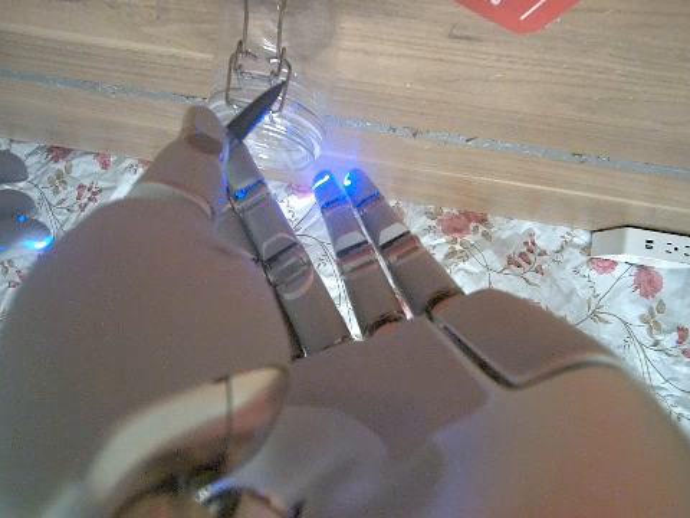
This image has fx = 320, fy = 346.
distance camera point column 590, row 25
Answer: 20.2 centimetres
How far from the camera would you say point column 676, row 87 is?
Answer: 24.2 centimetres
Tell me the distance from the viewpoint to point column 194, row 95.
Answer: 33.8 centimetres
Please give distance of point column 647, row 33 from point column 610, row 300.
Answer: 56.0 centimetres
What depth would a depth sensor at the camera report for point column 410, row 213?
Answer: 61.2 centimetres
